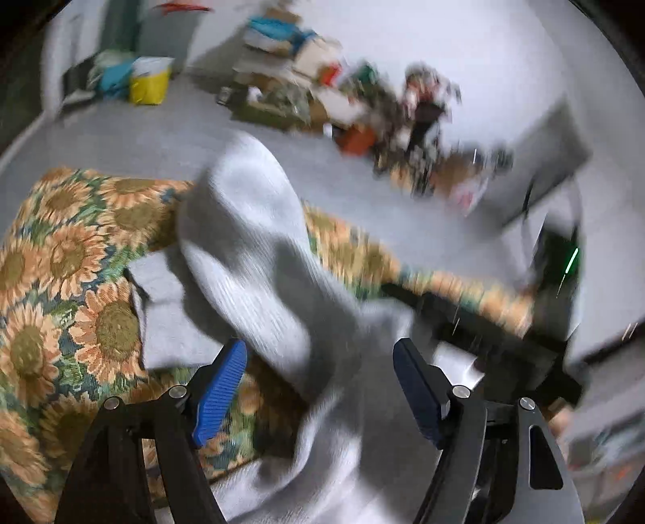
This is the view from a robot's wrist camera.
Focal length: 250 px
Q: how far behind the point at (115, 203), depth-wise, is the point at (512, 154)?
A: 1.95m
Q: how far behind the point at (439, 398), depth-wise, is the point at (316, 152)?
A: 1.59m
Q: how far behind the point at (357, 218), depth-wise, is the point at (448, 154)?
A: 0.85m
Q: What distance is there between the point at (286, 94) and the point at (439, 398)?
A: 1.83m
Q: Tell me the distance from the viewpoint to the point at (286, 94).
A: 1.36m
